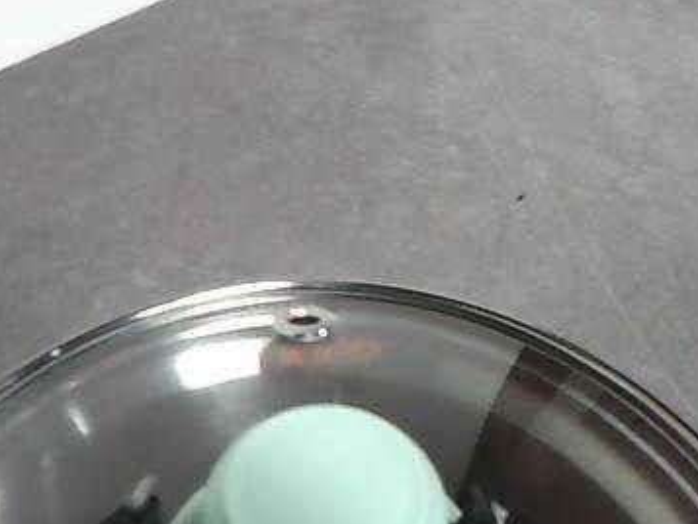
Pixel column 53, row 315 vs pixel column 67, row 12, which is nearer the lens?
pixel column 53, row 315

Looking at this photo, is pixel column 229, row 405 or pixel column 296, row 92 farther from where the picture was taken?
pixel column 296, row 92

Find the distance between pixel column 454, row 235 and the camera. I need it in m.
0.435m

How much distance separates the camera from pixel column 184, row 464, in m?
0.182m

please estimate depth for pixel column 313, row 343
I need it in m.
0.197m

